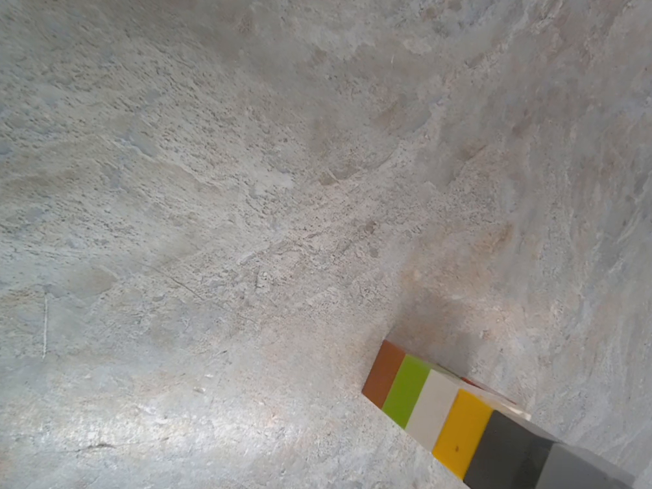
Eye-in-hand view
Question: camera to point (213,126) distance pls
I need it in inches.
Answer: 6.8

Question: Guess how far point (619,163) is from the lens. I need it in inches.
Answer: 12.2

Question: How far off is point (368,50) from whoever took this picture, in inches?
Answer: 7.9

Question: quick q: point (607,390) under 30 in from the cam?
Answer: yep

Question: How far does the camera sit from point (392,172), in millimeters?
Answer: 218

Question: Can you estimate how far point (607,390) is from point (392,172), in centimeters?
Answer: 29.9

